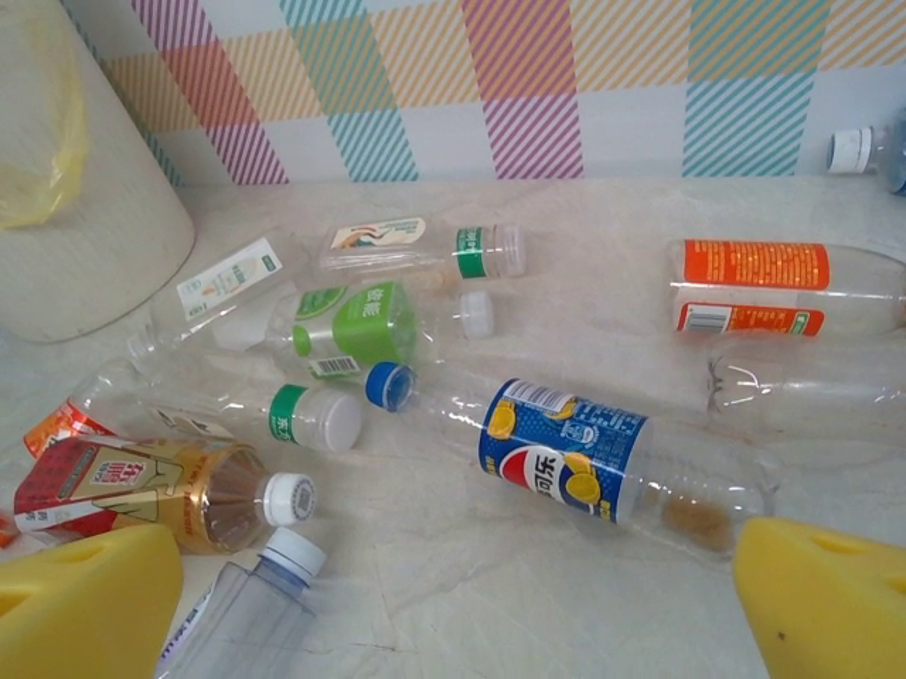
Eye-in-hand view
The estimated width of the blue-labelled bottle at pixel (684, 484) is 5 centimetres.
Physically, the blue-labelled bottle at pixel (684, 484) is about 23 centimetres in length.
